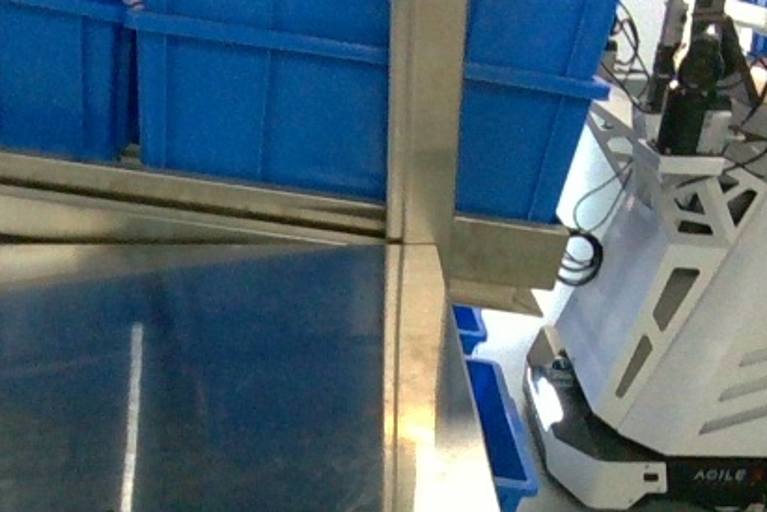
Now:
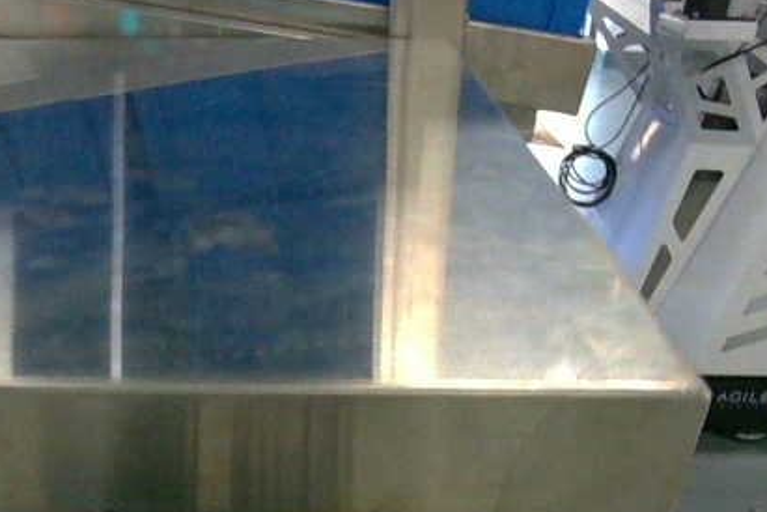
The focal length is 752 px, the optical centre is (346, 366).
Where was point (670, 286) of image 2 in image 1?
[651, 372]
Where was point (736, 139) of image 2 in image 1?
[710, 242]
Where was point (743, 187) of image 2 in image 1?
[717, 286]
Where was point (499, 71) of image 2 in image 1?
[483, 257]
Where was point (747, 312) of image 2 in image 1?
[722, 400]
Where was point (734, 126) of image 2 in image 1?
[708, 231]
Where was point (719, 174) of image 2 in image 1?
[695, 272]
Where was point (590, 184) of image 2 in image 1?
[579, 261]
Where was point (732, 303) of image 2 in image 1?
[708, 391]
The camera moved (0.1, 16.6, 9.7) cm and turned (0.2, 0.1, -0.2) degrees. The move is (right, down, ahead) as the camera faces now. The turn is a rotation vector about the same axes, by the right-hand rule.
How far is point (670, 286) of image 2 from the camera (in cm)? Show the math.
Match in image 1: (651, 372)
Lens distortion: small
With the camera's turn undone = (651, 372) rotated by (-0.2, -0.1, 0.2) degrees = (649, 376)
Parallax in y = 376 − 286 = 90 px
Pixels from centre = 376 − 366 = 10 px
Depth = (focal length × move down − pixels from centre × move ahead) ÷ parallax = (752 × 16.6 − 10 × 9.7) ÷ 90 = (12483.2 − 97) ÷ 90 = 12386.2 ÷ 90 = 137.6 cm
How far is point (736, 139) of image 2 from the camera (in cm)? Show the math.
Match in image 1: (710, 242)
Lens distortion: small
With the camera's turn undone = (710, 242) rotated by (-0.2, -0.1, 0.2) degrees = (709, 246)
Parallax in y = 246 − 139 = 107 px
Pixels from centre = 246 − 366 = -120 px
Depth = (focal length × move down − pixels from centre × move ahead) ÷ parallax = (752 × 16.6 − (-120) × 9.7) ÷ 107 = (12483.2 − (-1164)) ÷ 107 = 13647.2 ÷ 107 = 127.5 cm
